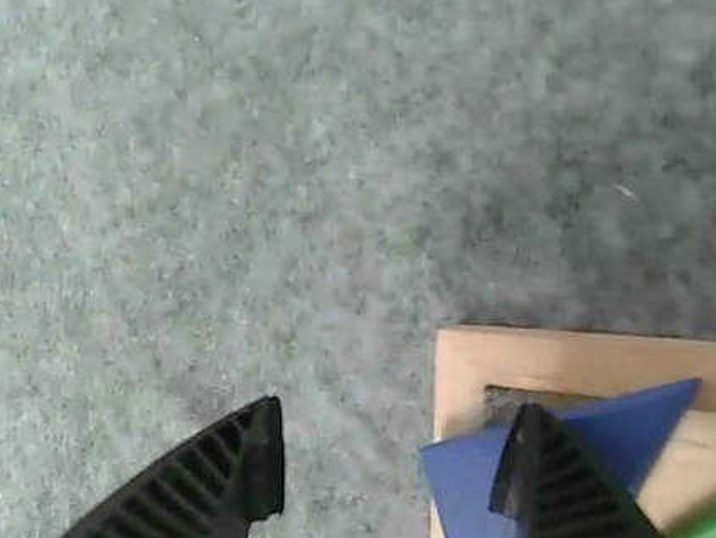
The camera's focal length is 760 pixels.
the surface at (430, 36) distance from the surface at (642, 385) (centimeters):
8
distance from camera to the surface at (430, 36) (centimeters):
16
camera proximity the surface at (406, 145) vs the surface at (694, 262):
surface at (694, 262)
